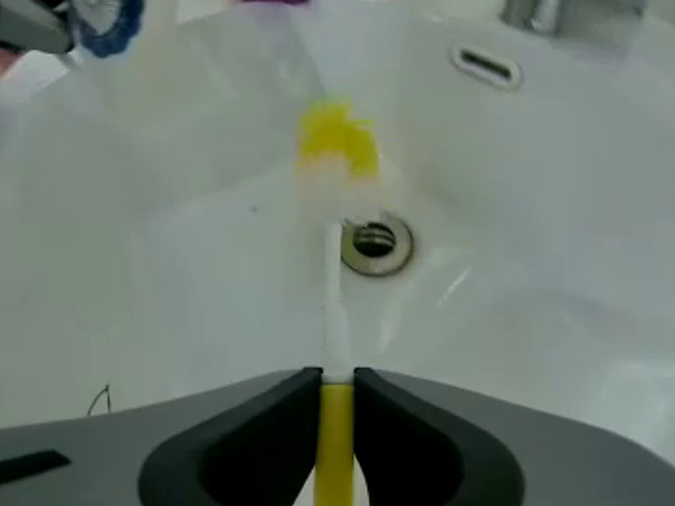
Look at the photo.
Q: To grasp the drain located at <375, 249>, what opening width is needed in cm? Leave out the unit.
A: 5
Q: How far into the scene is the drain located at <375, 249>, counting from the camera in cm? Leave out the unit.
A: 22
